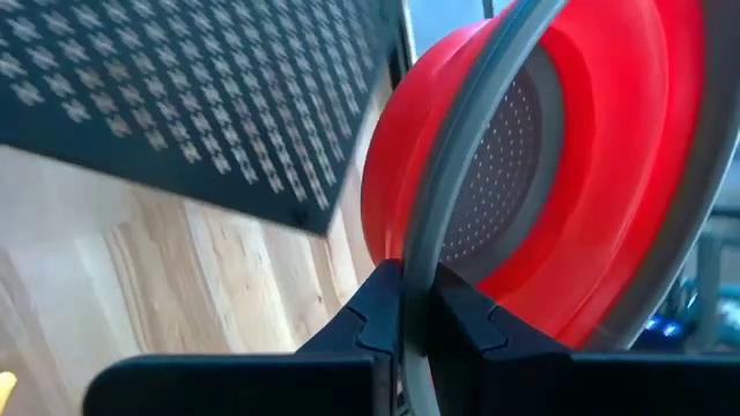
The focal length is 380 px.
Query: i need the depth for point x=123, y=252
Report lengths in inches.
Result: 11.5 inches
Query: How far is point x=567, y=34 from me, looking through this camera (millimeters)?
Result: 168 millimeters
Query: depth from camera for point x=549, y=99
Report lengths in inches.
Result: 7.5 inches
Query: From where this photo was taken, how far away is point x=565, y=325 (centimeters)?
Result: 19.6 centimeters
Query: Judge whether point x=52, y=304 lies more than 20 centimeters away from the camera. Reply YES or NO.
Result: YES
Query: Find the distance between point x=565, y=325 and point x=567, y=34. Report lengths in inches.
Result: 5.6 inches
